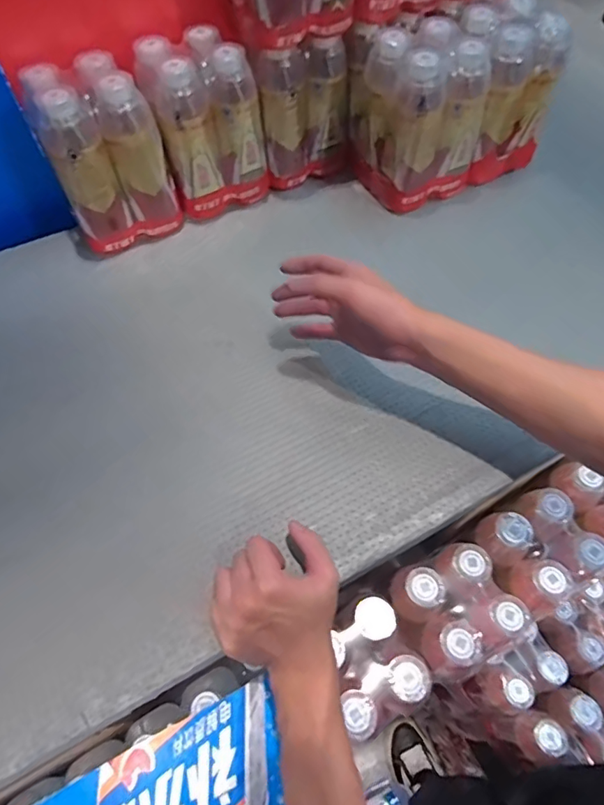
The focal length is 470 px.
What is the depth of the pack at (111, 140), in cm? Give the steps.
Opposite edges: (39, 64), (128, 247)
Actual span ≈ 25.6 cm
Span in pixels = √((128 − 39)² + (247 − 64)²) = 203 px
Distance from the camera = focal length × actual span / span in pixels = 470 × 25.6 / 203 = 59.3 cm
